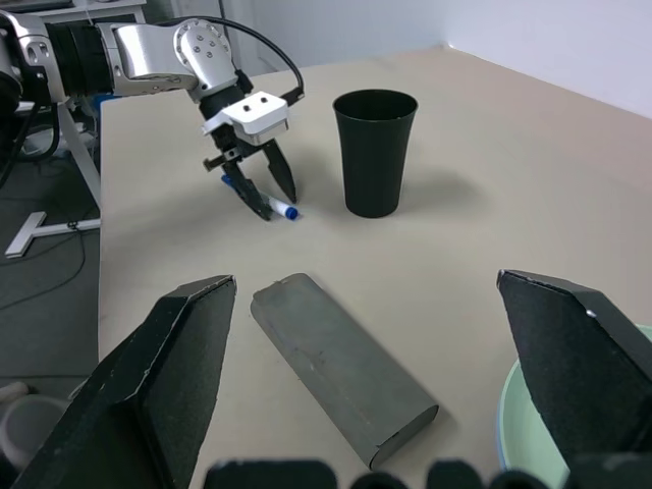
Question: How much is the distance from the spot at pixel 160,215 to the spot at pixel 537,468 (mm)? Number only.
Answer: 388

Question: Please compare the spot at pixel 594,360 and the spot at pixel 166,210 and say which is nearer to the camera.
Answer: spot at pixel 594,360

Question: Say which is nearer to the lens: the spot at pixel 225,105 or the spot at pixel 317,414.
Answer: spot at pixel 317,414

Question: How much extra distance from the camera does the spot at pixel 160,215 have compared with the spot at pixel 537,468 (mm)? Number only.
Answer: 216

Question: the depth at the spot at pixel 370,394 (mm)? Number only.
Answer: 241

